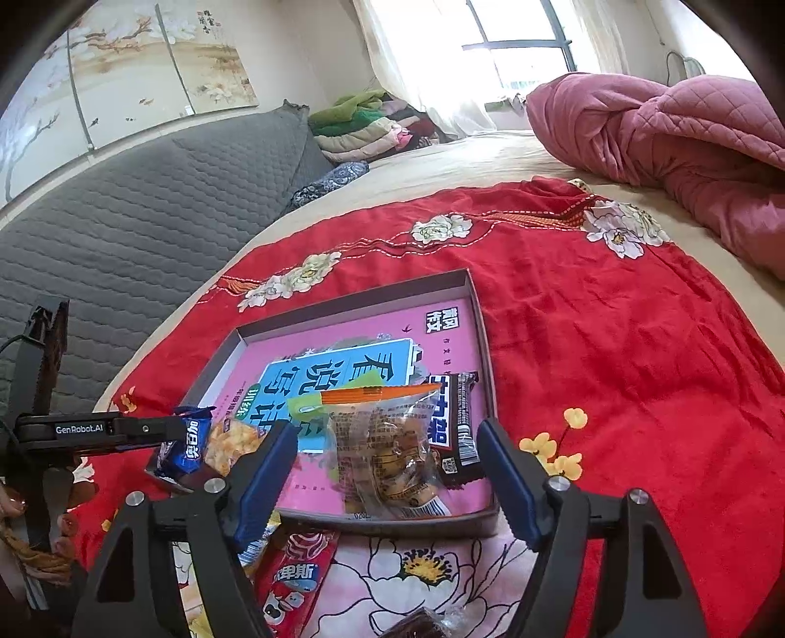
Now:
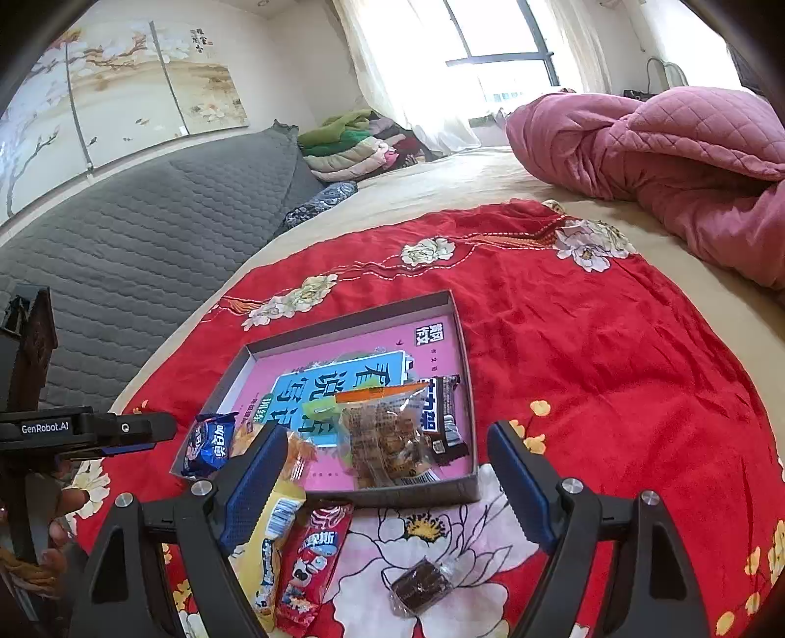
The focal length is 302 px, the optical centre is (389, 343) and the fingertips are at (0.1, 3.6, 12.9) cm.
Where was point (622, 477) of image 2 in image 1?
[673, 513]
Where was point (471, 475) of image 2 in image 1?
[491, 512]
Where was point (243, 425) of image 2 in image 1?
[221, 422]
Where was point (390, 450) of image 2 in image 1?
[385, 474]
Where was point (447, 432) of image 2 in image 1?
[461, 448]
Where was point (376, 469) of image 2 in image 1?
[367, 495]
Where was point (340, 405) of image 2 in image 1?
[328, 407]
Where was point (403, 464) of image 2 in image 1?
[402, 492]
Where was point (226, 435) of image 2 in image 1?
[201, 433]
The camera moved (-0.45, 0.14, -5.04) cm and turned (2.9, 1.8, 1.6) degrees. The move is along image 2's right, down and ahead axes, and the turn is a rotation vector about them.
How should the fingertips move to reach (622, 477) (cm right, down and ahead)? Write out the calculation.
Match in image 1: (673, 513)
Lens distortion: too large to triangulate
Depth: about 13.1 cm
Right of the camera: about 14.4 cm
Down from the camera: about 8.3 cm
From the fingertips = (right, down, depth) - fingertips = (14.4, 8.3, 13.1) - (0.1, 3.6, 12.9) = (14.3, 4.7, 0.2) cm
Between the fingers? no
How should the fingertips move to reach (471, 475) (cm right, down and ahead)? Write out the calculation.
Match in image 1: (491, 512)
Lens distortion: too large to triangulate
Depth: about 15.6 cm
Right of the camera: about 4.7 cm
Down from the camera: about 7.5 cm
From the fingertips = (right, down, depth) - fingertips = (4.7, 7.5, 15.6) - (0.1, 3.6, 12.9) = (4.6, 3.9, 2.7) cm
Between the fingers? no
